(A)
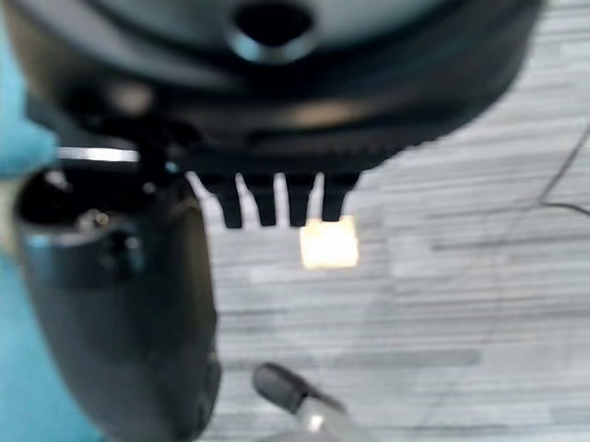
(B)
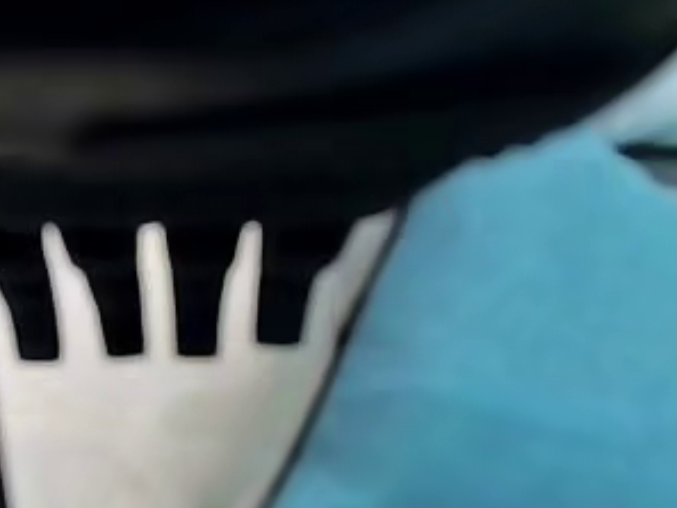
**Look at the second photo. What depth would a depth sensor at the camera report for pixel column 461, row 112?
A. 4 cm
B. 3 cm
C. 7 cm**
C.

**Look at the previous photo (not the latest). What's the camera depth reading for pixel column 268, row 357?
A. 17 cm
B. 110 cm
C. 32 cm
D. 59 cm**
D.

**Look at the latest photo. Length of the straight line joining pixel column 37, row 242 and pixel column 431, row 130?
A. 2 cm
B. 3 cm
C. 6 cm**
C.

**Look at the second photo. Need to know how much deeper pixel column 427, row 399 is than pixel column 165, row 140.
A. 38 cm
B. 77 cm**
A.

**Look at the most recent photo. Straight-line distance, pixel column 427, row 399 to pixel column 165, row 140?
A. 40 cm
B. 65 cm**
A.

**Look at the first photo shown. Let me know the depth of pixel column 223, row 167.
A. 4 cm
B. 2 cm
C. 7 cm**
C.

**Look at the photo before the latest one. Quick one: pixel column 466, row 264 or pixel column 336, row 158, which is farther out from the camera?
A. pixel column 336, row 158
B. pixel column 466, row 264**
B.

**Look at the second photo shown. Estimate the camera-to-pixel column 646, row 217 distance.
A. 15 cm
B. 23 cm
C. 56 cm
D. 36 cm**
C.

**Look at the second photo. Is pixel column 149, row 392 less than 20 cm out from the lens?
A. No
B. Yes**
A.

